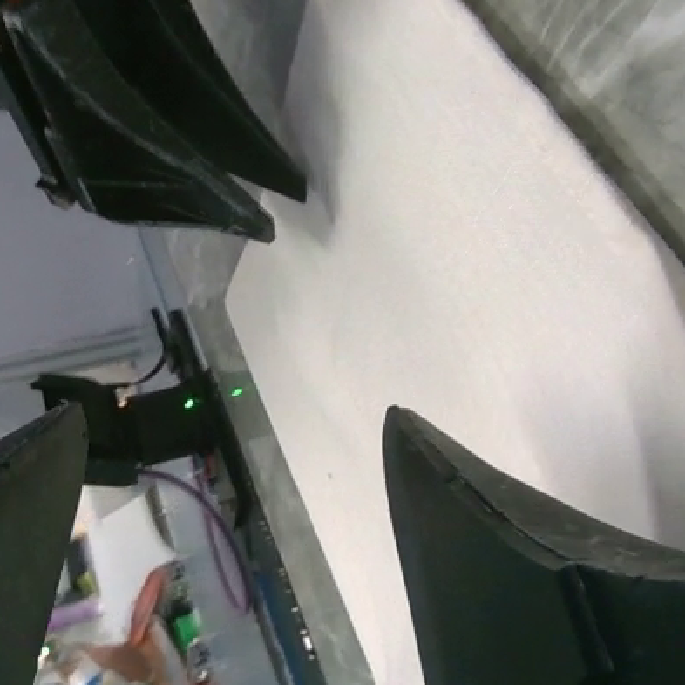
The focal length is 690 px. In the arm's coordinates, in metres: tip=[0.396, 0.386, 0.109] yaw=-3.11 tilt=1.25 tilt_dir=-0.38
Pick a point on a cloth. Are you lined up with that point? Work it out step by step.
Cloth: at (469, 237)
Where the gripper would land, going straight down: (564, 355)
Offset right in the image ≈ -0.043 m
Offset up in the image ≈ 0.017 m
Image right, in the arm's axes = (cos(yaw), sin(yaw)) = (cos(-3.11), sin(-3.11)) = (-1.000, -0.032)
Image up, in the arm's axes = (-sin(yaw), cos(yaw)) = (0.032, -1.000)
Move = offset right × image right + offset up × image up = -0.043 × (-1.000, -0.032) + 0.017 × (0.032, -1.000) = (0.044, -0.016) m
Target = tip + move = (0.396, 0.386) + (0.044, -0.016) = (0.440, 0.370) m
Distance to move = √(0.044² + (-0.016)²) = 0.047 m
Lined up (within 0.02 m)? 0.047 ≥ 0.02, so no
